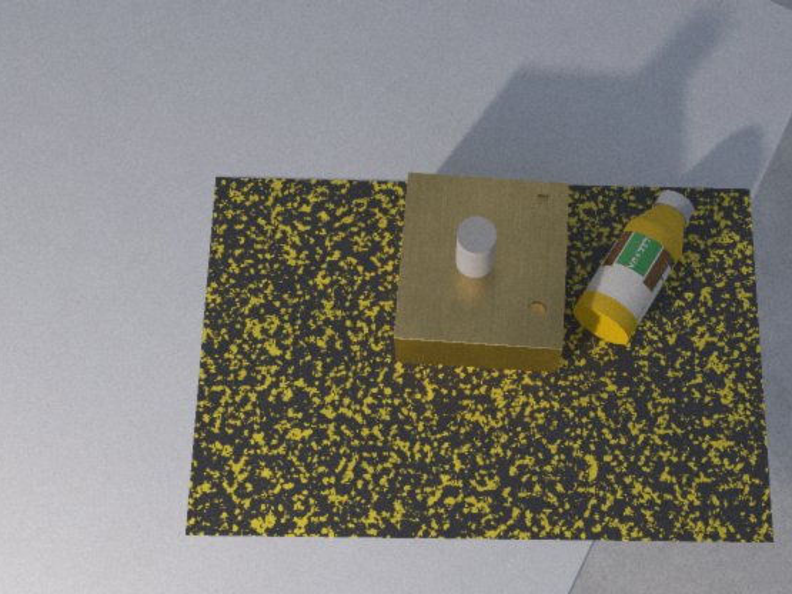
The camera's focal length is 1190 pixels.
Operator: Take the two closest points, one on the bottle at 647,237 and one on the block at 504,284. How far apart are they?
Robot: 10 mm.
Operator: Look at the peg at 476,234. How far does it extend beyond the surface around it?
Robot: 49 mm.
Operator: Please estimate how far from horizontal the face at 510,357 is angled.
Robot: 90 deg.
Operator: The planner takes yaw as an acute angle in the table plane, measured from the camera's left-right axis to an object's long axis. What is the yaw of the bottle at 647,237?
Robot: 57 deg.
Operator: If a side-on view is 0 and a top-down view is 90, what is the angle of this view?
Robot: 70 deg.
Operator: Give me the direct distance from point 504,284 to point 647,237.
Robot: 121 mm.
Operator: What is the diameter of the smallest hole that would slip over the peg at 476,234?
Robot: 29 mm.
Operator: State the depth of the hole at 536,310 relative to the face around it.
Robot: 5 mm.
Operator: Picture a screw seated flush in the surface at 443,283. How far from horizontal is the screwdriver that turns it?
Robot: 90 deg.
